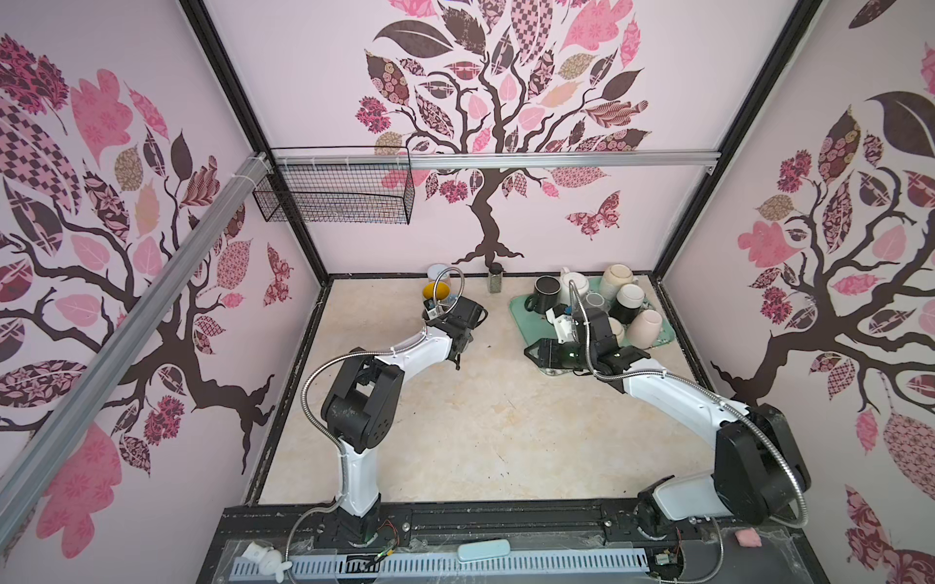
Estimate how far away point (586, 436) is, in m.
0.885
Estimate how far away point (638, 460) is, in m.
0.846
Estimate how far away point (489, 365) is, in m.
1.018
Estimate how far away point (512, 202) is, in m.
1.073
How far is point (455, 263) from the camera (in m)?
1.239
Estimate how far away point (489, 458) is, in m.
0.850
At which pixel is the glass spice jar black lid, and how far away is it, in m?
(495, 269), 1.129 m
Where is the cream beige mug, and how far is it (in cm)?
(617, 275), 110.6 cm
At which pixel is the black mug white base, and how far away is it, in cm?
(629, 299), 103.4 cm
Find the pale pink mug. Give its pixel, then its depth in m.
(646, 329), 0.988 m
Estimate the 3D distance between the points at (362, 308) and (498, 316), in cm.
44.1
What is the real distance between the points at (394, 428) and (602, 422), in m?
0.531
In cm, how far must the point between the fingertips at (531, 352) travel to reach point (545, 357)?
8.9
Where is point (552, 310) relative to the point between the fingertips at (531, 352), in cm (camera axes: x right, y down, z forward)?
4.1, -10.2, -5.2
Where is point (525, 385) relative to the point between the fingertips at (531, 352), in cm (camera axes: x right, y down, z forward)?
0.0, 10.5, 10.3
